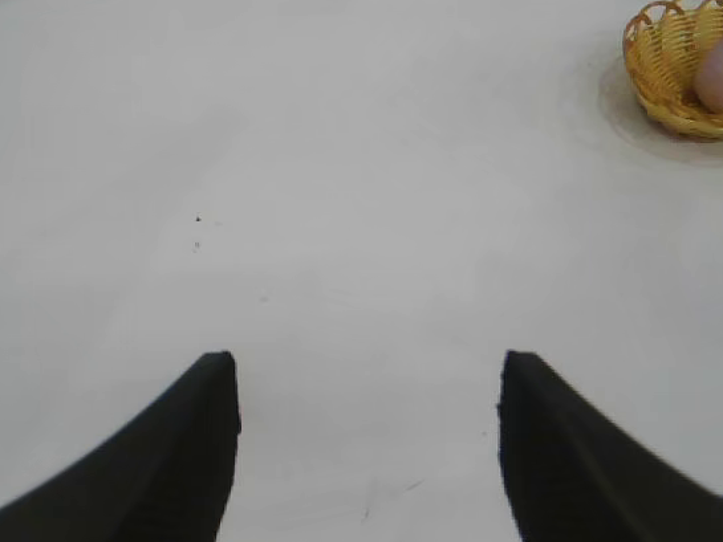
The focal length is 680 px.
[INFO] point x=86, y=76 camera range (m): 0.505
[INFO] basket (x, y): x=663, y=57
